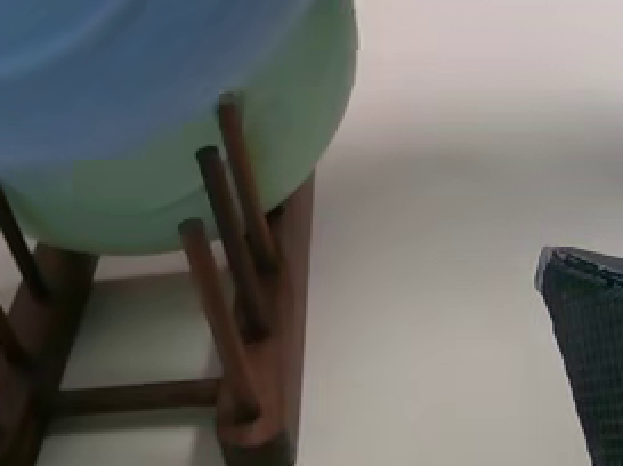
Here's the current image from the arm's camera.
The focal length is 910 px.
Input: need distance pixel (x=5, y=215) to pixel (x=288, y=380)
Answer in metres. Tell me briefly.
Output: Roughly 0.122 meters.
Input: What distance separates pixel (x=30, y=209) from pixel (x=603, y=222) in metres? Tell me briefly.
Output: ~0.215 meters
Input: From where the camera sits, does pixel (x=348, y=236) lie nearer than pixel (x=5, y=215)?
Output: nope
